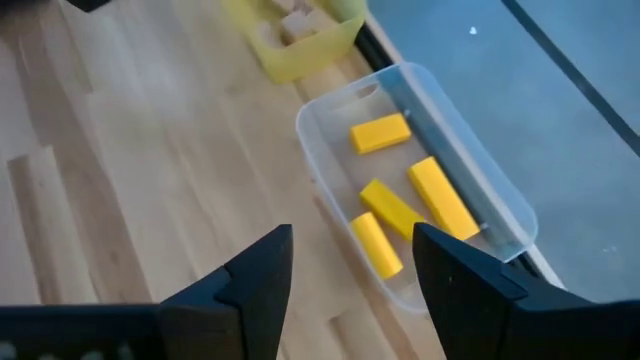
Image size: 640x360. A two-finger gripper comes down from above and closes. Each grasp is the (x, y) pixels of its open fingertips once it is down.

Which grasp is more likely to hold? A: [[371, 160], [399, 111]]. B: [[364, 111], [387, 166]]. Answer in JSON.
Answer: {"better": "B", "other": "blocked"}

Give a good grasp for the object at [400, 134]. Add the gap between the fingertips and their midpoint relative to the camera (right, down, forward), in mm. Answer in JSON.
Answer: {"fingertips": [[368, 118], [386, 157]], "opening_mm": 51, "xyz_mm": [59, -49, 367]}

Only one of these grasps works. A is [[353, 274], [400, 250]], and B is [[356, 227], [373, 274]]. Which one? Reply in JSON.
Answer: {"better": "A", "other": "too_narrow"}

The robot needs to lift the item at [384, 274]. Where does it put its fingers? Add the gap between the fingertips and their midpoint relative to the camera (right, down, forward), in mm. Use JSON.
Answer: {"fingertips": [[349, 260], [390, 237]], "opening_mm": 48, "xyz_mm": [45, 68, 321]}

